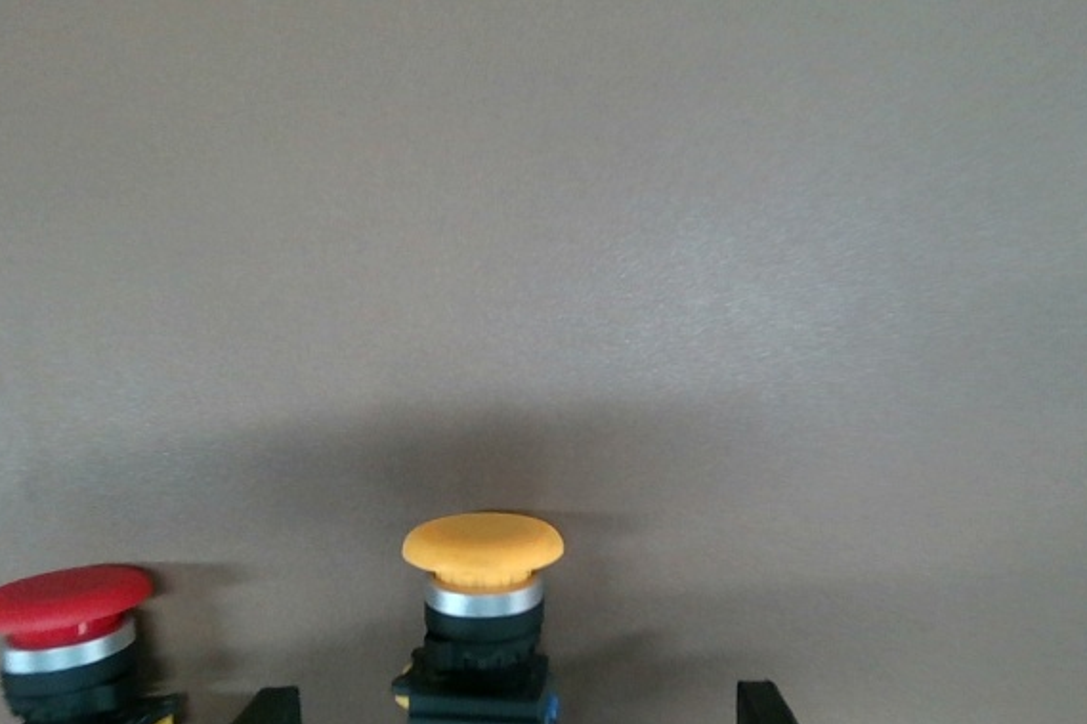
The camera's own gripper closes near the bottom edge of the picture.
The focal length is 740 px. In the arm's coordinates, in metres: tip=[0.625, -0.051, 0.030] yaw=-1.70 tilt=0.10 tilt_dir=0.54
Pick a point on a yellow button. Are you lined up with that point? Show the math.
Yellow button: at (482, 675)
Going straight down, the gripper lands at: (529, 664)
Offset right in the picture ~ -0.011 m
Offset up in the picture ~ -0.001 m
Picture right, in the arm's axes = (cos(yaw), sin(yaw)) = (cos(-1.70), sin(-1.70)) = (-0.129, -0.992)
Picture up, in the arm's axes = (-sin(yaw), cos(yaw)) = (0.992, -0.129)
Move = offset right * picture right + offset up * picture up = -0.011 * (-0.129, -0.992) + (-0.001) * (0.992, -0.129) = (0.000, 0.011) m
New position = tip + move = (0.625, -0.051) + (0.000, 0.011) = (0.625, -0.040) m
Distance to move = sqrt(0.000**2 + 0.011**2) = 0.011 m
Lined up (within 0.02 m)? 0.011 < 0.02, so yes
